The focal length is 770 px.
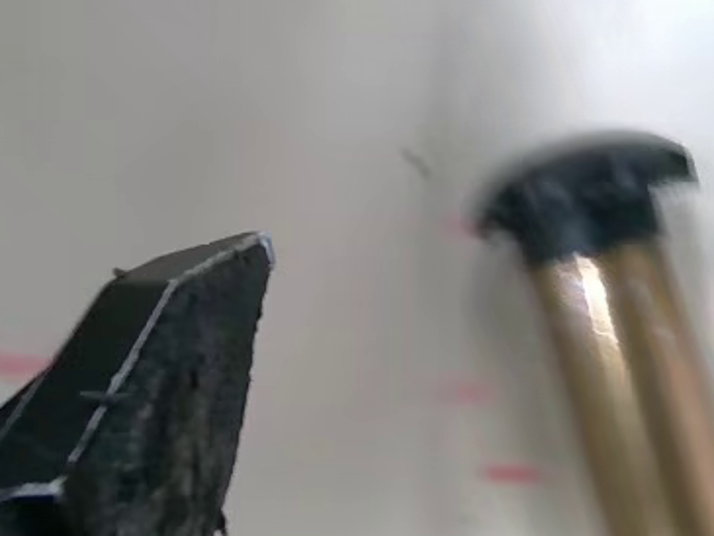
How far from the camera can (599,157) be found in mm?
151

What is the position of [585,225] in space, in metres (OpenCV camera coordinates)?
(0.045, -0.008, 0.149)

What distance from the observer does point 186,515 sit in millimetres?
77

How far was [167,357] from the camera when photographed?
0.237 ft

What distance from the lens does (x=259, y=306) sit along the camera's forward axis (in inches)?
3.97

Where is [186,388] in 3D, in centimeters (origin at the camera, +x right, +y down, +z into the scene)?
(-1.6, 1.1, 7.6)

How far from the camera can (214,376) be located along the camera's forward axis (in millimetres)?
83

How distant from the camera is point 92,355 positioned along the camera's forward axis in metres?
0.069

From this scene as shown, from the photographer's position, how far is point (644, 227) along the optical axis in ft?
0.494

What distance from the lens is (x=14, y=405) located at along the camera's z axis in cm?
6.6

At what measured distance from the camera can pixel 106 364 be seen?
67 mm

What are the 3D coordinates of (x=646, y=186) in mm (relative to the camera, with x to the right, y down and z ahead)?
(60, -17, 152)
